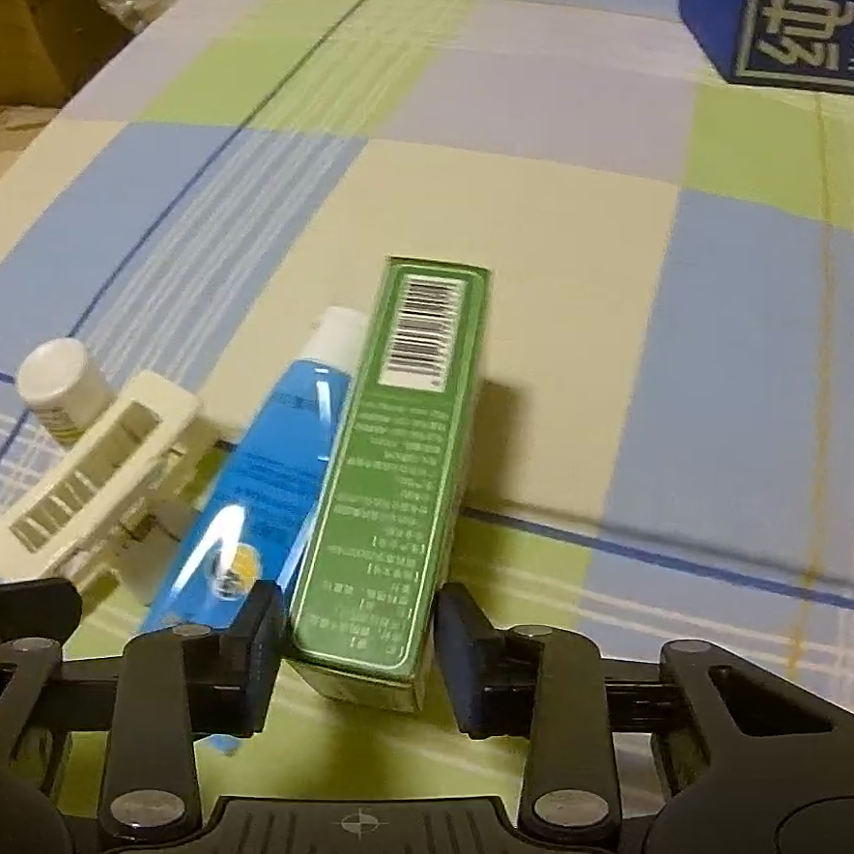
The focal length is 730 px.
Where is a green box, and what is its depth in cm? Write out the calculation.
Position in the image: (384, 524)
Opposite edges: (329, 468), (460, 493)
Size in pixels = sqrt((460 - 329)**2 + (493 - 468)**2) = 133 px
Actual size ~ 2.8 cm
Depth = focal length * actual size / size in pixels = 730 * 2.8 / 133 = 15.4 cm
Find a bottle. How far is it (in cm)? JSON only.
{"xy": [62, 384], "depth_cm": 21.8}
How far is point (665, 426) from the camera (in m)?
0.224
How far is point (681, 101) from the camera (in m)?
0.316
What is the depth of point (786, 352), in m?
0.230
